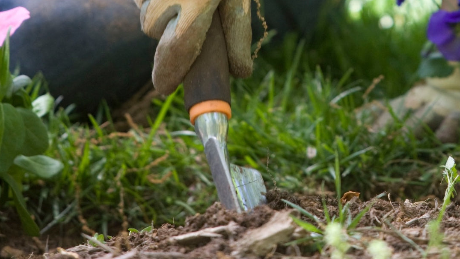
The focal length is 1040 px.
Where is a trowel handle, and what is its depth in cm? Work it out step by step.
Position in the image: (209, 76)
Opposite edges: (192, 122), (218, 13)
Span in pixels = sqrt((218 - 192)**2 + (122 - 13)**2) = 112 px
Real span ~ 8.7 cm
Depth = focal length * real span / span in pixels = 1040 * 8.7 / 112 = 80.8 cm
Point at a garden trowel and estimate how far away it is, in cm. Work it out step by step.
Position in the image: (215, 121)
Opposite edges: (212, 16), (238, 209)
Span in pixels = sqrt((238 - 212)**2 + (209 - 16)**2) = 195 px
Real span ~ 15.0 cm
Depth = focal length * real span / span in pixels = 1040 * 15.0 / 195 = 80.0 cm
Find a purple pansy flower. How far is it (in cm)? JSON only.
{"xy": [456, 30], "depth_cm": 103.4}
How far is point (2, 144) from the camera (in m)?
0.849
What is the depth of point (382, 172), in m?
1.016
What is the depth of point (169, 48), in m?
0.810
